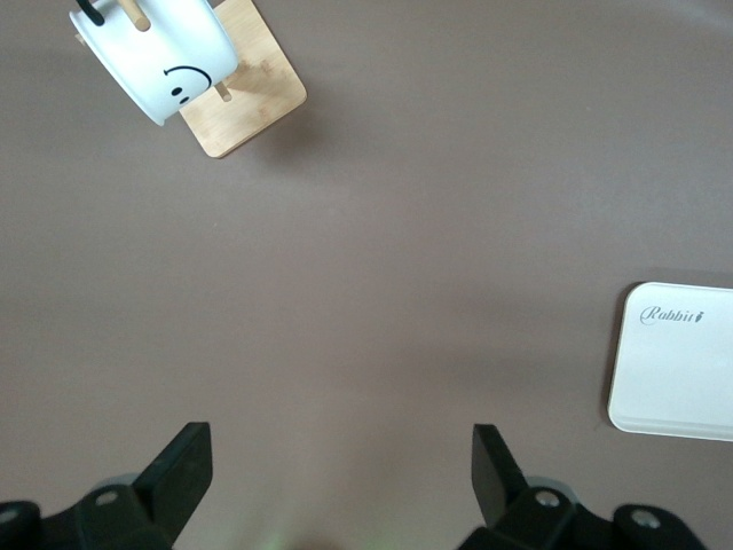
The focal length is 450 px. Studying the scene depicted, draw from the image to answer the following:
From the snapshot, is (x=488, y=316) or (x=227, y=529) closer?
(x=488, y=316)

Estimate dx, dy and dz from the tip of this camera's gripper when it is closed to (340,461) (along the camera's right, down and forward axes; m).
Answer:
(-0.034, 0.212, 0.505)

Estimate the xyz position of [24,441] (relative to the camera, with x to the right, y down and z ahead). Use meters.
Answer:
(-0.529, 0.248, 0.674)

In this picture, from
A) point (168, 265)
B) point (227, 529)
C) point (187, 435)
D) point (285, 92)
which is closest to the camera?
point (187, 435)

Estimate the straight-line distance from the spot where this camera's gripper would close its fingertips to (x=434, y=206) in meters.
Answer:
0.494

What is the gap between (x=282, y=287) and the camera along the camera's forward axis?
2.091 ft

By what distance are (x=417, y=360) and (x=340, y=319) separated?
12.7cm

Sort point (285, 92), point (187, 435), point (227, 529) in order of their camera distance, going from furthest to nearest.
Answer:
1. point (227, 529)
2. point (285, 92)
3. point (187, 435)

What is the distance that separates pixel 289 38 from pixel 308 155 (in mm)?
156

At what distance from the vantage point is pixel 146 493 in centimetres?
11.4

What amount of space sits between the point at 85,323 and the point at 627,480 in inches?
33.14

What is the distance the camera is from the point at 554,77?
0.595m

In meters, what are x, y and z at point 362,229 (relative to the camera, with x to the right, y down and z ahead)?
(-0.011, -0.070, 0.625)

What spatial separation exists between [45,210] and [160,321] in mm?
227

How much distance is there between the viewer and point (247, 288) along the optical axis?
25.14 inches

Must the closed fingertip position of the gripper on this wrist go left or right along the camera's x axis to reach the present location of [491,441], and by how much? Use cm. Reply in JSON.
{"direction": "right", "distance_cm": 4.7}

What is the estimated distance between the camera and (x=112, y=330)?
0.650 metres

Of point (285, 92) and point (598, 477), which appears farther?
point (598, 477)

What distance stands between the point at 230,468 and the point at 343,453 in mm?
174

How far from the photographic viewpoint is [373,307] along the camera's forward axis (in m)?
0.638

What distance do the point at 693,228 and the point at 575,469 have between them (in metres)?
0.387

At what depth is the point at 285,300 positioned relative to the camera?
2.099 feet

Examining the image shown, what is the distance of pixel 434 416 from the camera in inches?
25.86

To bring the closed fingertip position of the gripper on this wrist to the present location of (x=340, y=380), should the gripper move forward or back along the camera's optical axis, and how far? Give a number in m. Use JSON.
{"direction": "forward", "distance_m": 0.489}

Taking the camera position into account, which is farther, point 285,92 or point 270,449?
point 270,449

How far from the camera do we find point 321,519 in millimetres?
682

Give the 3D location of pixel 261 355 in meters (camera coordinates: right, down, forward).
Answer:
(-0.159, 0.111, 0.651)
